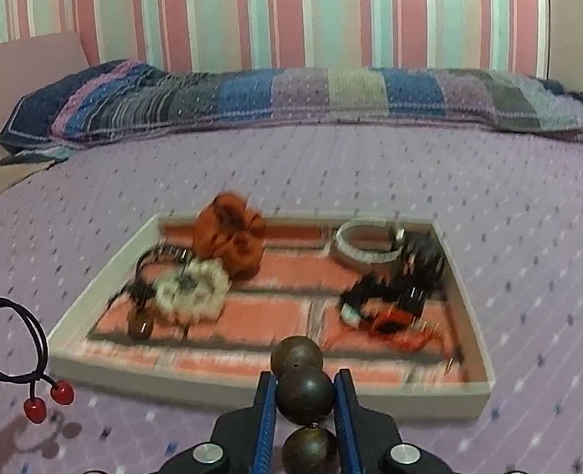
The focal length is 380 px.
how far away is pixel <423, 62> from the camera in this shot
57.5 in
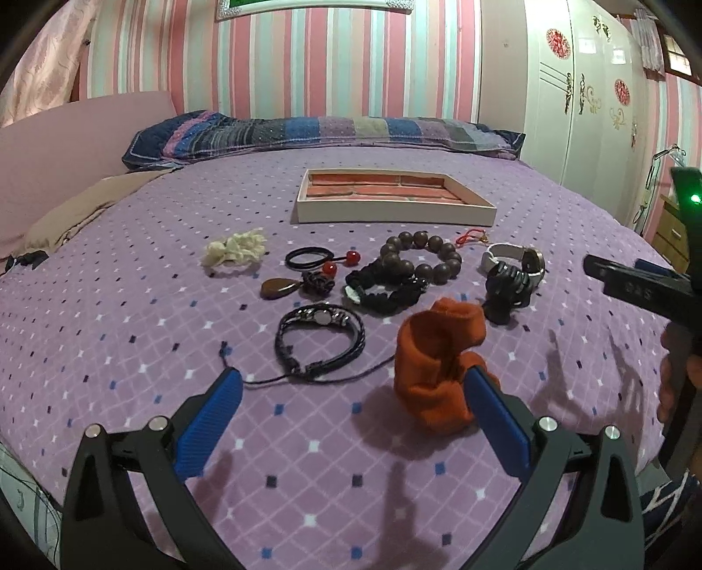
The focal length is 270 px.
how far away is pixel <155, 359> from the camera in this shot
7.1 in
